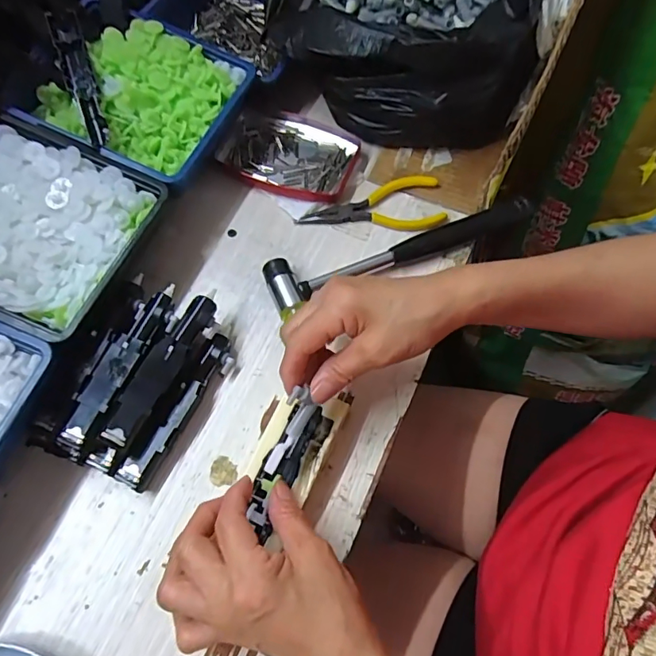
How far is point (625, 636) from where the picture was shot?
0.711 ft

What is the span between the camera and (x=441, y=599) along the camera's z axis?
41.8cm

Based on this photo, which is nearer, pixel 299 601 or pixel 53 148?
pixel 299 601

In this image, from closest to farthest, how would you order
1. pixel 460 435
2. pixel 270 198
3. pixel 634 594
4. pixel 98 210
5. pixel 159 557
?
pixel 634 594
pixel 159 557
pixel 98 210
pixel 270 198
pixel 460 435

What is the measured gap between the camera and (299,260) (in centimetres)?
40.4

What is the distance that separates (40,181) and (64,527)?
0.817 ft

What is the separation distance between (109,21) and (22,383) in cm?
32.7

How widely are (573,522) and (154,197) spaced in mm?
376

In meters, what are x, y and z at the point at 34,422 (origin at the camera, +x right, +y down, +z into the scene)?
(-0.193, 0.062, 0.317)

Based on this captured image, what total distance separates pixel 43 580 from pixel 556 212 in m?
0.647

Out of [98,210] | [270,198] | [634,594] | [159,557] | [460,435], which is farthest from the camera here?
[460,435]

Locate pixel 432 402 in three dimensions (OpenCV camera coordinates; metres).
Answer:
(0.108, 0.077, 0.498)

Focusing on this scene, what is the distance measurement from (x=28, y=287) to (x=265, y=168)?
8.67 inches

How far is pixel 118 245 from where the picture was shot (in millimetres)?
355

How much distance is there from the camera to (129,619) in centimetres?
30.3

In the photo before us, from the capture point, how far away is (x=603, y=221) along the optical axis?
0.593 metres

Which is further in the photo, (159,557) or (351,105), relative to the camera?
(351,105)

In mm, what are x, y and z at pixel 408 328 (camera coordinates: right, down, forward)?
(46, 0, 273)

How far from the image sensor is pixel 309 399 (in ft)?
0.982

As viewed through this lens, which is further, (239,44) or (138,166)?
(239,44)

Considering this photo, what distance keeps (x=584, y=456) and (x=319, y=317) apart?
252 millimetres

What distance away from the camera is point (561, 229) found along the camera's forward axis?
24.94 inches

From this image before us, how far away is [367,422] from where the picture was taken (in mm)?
349
